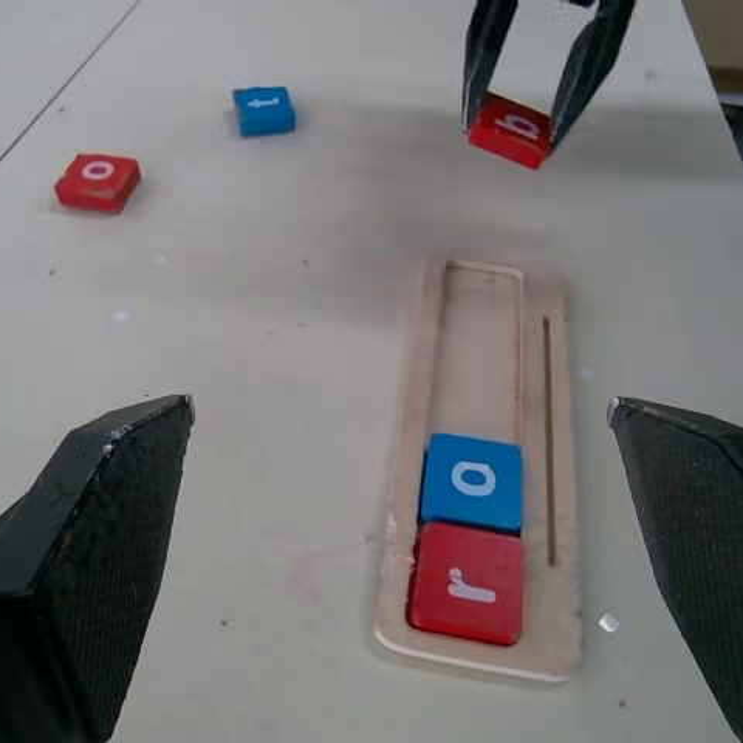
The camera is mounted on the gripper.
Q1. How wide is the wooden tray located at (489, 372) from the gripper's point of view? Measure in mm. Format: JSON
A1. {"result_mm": 58}

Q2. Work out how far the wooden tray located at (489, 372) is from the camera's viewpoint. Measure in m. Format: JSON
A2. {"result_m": 0.228}

